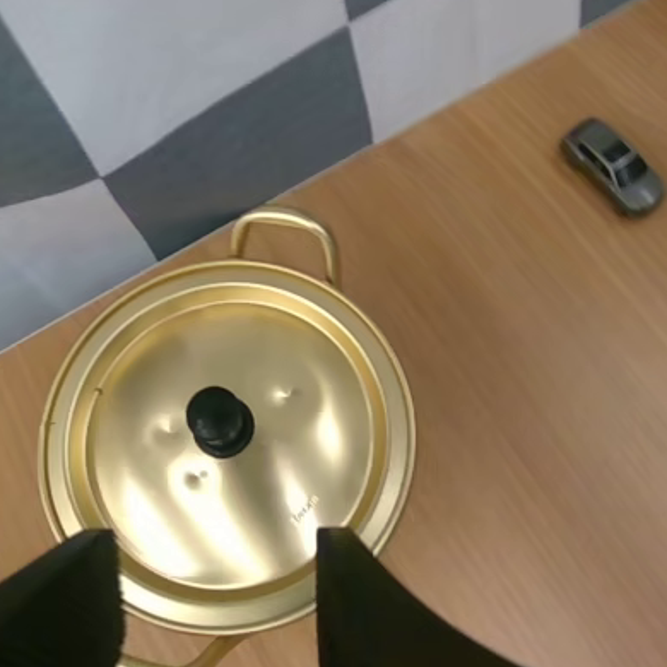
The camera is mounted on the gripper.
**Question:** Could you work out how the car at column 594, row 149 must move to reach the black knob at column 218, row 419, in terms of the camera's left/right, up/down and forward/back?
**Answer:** left: 203 mm / down: 149 mm / back: 103 mm

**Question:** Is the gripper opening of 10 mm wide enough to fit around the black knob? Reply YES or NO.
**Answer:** NO

